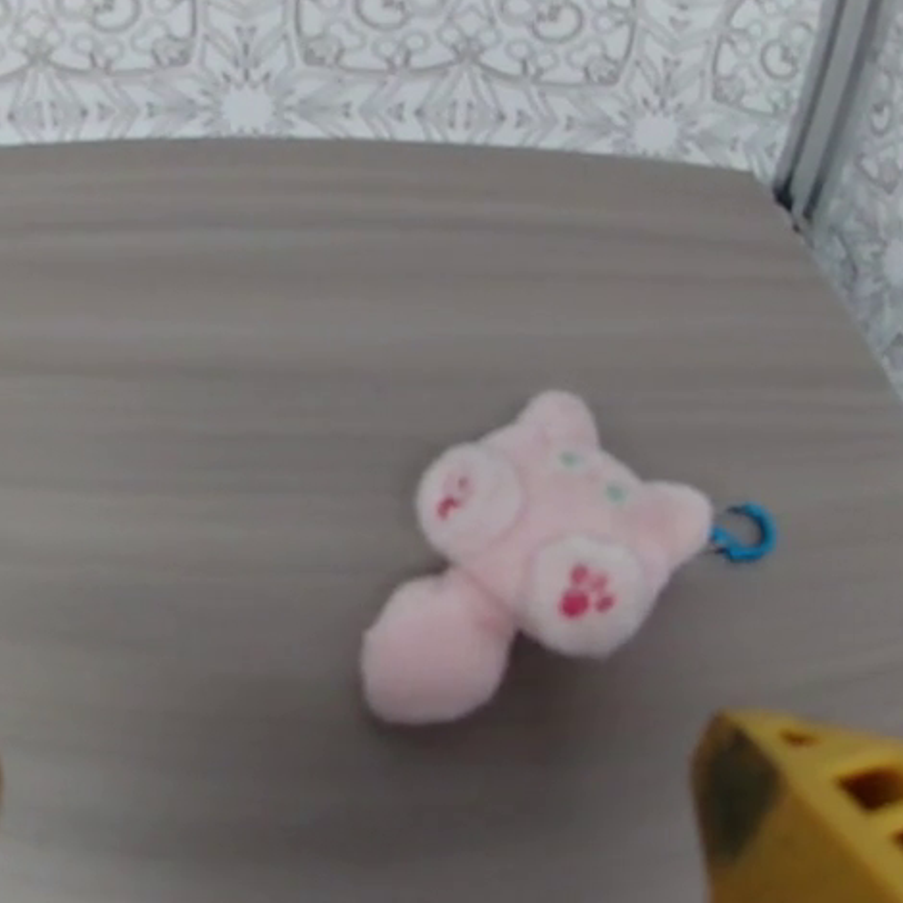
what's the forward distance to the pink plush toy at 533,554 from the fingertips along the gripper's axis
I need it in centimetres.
9.4

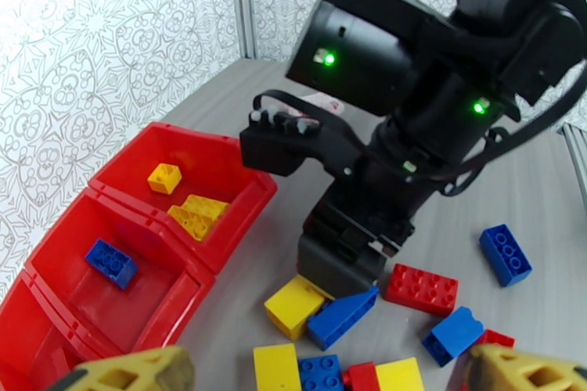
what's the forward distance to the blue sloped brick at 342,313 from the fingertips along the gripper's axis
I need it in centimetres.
12.6

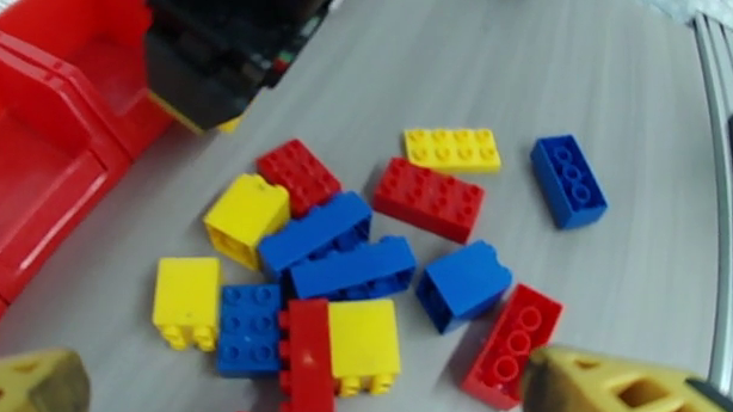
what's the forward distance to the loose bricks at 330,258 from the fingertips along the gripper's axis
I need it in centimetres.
14.0

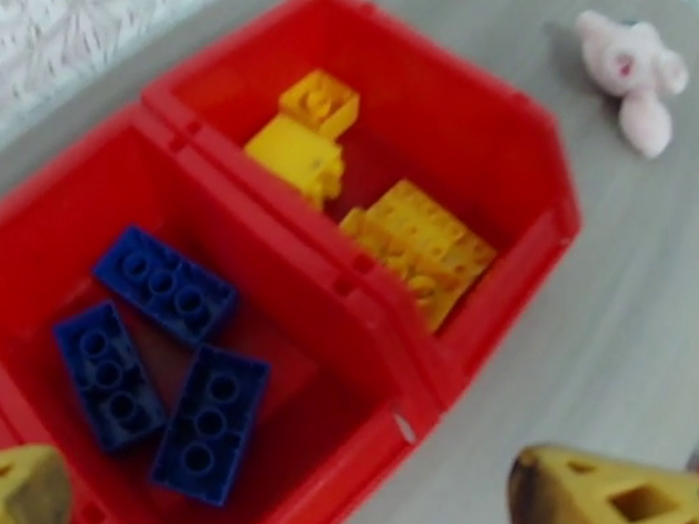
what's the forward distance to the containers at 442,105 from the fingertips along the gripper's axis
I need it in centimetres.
20.4

